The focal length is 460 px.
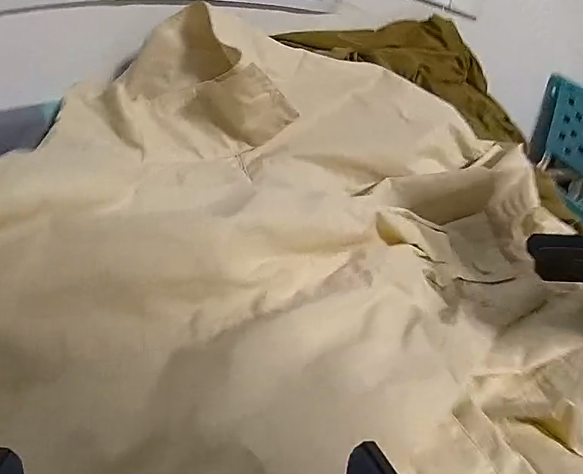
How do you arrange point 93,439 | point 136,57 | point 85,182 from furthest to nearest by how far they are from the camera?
point 136,57 > point 85,182 > point 93,439

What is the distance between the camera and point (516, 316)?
29.6cm

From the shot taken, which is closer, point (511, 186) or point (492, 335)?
point (492, 335)

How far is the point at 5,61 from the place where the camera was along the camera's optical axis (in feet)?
1.047

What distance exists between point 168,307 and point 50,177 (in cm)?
12.1

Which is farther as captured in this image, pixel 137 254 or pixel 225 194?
pixel 225 194

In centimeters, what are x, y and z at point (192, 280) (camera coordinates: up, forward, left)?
(-2.0, 21.3, 4.6)

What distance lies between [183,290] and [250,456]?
0.087 metres

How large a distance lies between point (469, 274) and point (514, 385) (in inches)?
3.46

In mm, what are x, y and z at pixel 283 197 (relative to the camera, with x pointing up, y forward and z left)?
(25, 296, 4)

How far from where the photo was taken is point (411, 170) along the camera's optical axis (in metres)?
0.362

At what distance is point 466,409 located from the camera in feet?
0.712

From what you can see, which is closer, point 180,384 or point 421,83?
point 180,384

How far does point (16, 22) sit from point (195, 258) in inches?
10.70

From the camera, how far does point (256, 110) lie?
0.341 metres

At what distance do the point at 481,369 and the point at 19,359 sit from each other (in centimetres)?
24.1

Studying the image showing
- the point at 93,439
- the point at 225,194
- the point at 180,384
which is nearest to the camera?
the point at 93,439

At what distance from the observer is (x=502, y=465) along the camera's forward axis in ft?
0.643

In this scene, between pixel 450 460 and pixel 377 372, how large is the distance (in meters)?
0.056

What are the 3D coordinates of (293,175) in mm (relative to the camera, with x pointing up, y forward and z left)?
(46, 346, -2)

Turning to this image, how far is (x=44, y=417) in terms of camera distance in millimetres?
147

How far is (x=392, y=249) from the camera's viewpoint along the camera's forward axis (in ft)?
0.962

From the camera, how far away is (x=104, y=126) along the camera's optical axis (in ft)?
1.079
